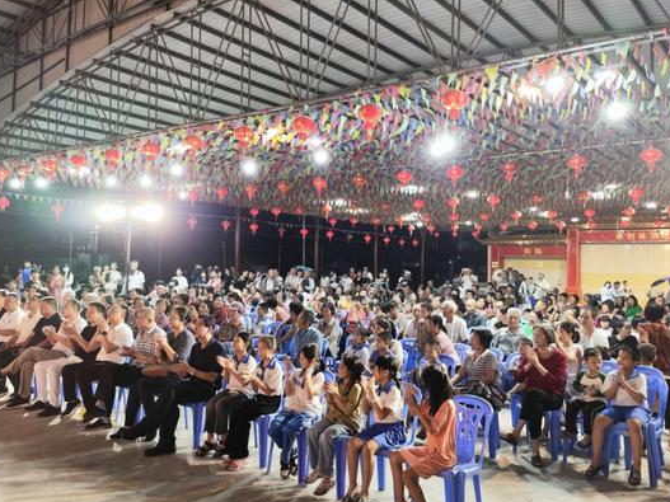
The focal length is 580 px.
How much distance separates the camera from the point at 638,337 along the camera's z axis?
5.49 meters

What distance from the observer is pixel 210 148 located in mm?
11541

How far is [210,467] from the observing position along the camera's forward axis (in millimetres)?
4278

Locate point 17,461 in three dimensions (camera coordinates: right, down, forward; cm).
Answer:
(-236, 157, 429)

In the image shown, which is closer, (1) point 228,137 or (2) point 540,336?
(2) point 540,336

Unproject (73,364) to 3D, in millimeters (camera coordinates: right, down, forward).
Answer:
(-2529, 1092, 5587)

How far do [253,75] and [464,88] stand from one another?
554cm

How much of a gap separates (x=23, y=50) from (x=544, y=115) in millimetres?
10116

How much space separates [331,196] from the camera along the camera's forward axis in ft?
58.4

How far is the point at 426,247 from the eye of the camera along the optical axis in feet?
96.4

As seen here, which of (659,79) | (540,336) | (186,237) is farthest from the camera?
(186,237)

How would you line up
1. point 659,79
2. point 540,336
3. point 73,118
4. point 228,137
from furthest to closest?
point 73,118 > point 228,137 > point 659,79 > point 540,336

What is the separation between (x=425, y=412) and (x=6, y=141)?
14472mm

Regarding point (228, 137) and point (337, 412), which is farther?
point (228, 137)

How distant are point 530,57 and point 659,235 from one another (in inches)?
719

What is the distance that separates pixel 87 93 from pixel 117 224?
26.0 feet

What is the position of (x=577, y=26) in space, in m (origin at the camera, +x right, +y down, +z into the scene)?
(3.23, -2.99, 7.77)

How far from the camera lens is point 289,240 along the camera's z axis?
23296 millimetres

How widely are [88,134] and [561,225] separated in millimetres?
16654

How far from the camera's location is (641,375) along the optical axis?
4.17 meters

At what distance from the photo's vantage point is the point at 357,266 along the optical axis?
26.3 m

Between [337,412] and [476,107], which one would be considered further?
[476,107]

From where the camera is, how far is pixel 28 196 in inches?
622
